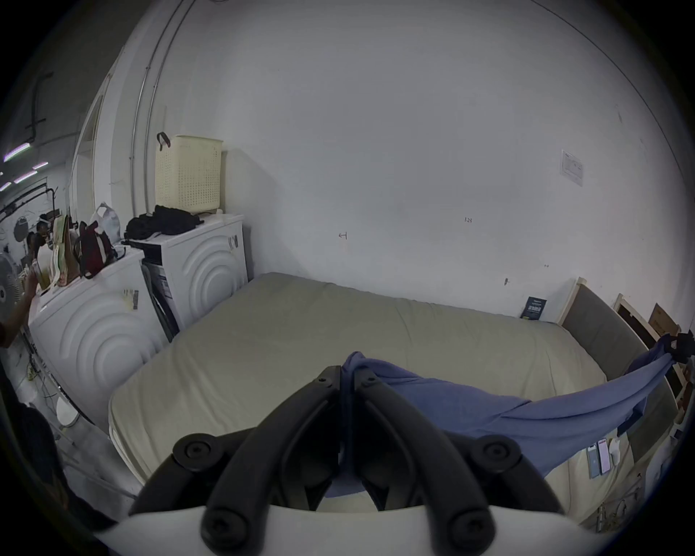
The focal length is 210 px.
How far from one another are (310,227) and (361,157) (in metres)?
0.475

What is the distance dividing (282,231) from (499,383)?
1.318m

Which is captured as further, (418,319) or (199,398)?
(418,319)

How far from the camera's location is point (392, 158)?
888 millimetres

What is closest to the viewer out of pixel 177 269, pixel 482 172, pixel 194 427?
pixel 194 427

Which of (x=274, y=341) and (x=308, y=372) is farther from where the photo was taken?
(x=274, y=341)

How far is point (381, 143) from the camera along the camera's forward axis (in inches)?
34.11

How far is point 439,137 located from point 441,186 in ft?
0.844

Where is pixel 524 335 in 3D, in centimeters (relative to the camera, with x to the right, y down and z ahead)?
(92.7, 29.6, 79.2)

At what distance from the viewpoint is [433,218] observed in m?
0.954

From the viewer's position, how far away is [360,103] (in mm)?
793

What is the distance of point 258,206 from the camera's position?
1159 millimetres

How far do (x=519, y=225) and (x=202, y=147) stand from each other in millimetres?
1819

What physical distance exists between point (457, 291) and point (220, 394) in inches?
47.04

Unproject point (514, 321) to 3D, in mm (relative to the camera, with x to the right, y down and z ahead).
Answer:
(950, 245, 905)

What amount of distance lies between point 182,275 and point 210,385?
0.523 m

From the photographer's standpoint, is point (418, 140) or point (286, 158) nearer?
point (418, 140)

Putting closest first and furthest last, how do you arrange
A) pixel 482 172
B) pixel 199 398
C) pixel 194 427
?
1. pixel 194 427
2. pixel 199 398
3. pixel 482 172

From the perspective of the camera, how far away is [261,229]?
1217mm

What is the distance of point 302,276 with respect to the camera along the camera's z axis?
50.41 inches

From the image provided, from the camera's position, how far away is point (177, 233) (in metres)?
0.701

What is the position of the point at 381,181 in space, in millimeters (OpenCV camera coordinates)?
(168, -485, 948)

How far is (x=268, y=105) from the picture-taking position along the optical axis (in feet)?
2.868
